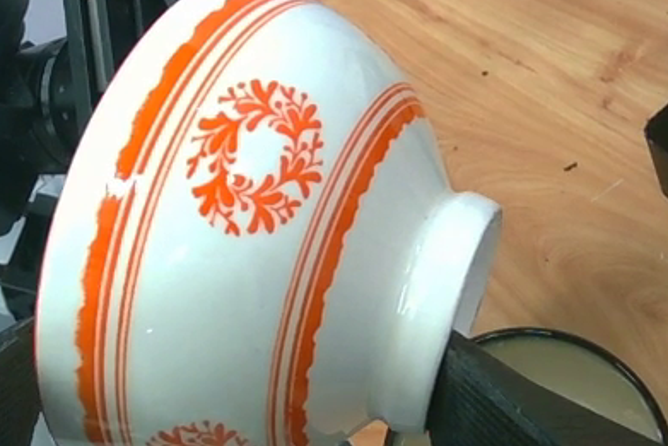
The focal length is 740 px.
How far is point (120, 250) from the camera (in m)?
0.11
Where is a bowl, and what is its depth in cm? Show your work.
Location: (270, 253)
Edges: (69, 173), (442, 351)
Size in the image = sqrt((442 - 69)**2 + (351 - 173)**2) = 413 px
Real size ~ 6.8 cm
Distance from the camera = focal length * real size / size in the image = 740 * 6.8 / 413 = 12.2 cm
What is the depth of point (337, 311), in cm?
11.9
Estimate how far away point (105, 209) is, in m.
0.11
